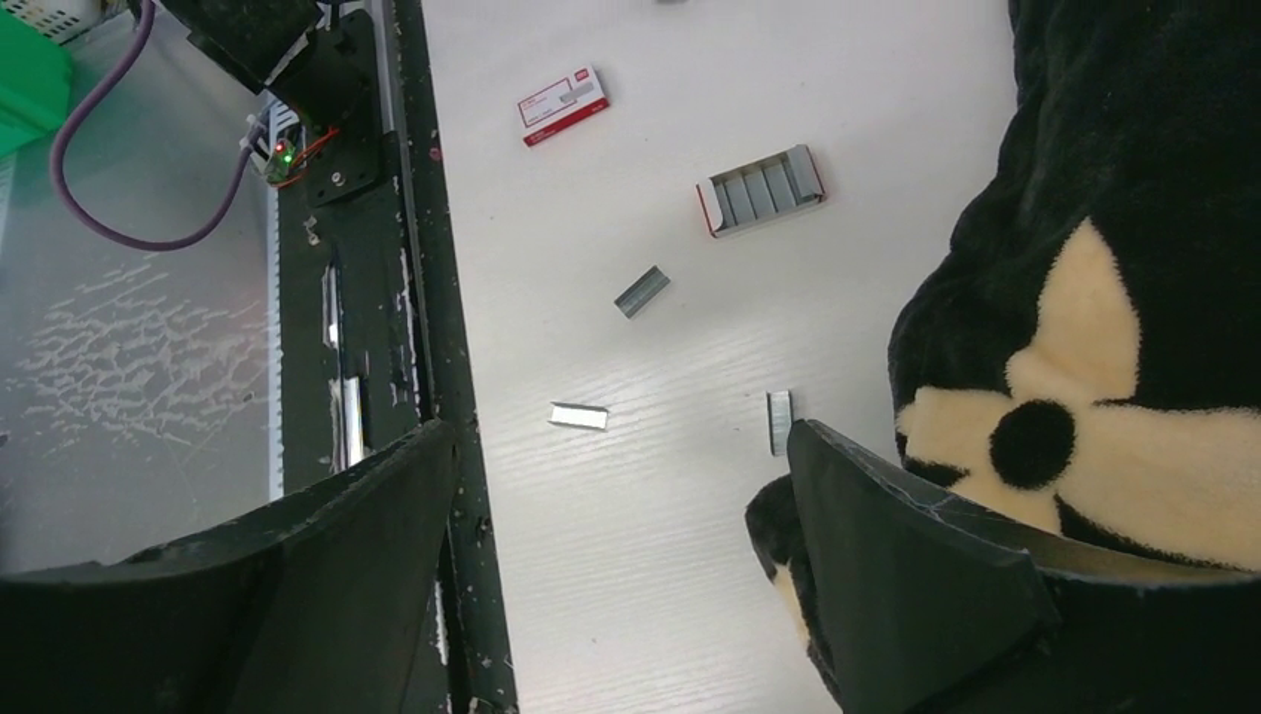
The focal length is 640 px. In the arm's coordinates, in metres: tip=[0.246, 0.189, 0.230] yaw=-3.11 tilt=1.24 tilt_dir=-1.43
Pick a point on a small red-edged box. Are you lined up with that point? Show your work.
Small red-edged box: at (571, 100)
Going straight down, the gripper lands at: (741, 518)
Gap right in the image: about -0.105 m
Gap up in the image: about 0.297 m
Image right, in the arm's axes = (cos(yaw), sin(yaw)) = (cos(-3.11), sin(-3.11)) = (-1.000, -0.032)
Image up, in the arm's axes = (-sin(yaw), cos(yaw)) = (0.032, -1.000)
Move = gap right * image right + gap up * image up = -0.105 * (-1.000, -0.032) + 0.297 * (0.032, -1.000) = (0.115, -0.294) m
Goal = tip + move = (0.246, 0.189) + (0.115, -0.294) = (0.361, -0.105) m
Length of the move = sqrt(0.115^2 + (-0.294)^2) = 0.316 m
Lined up (within 0.02 m)? 0.316 >= 0.02, so no
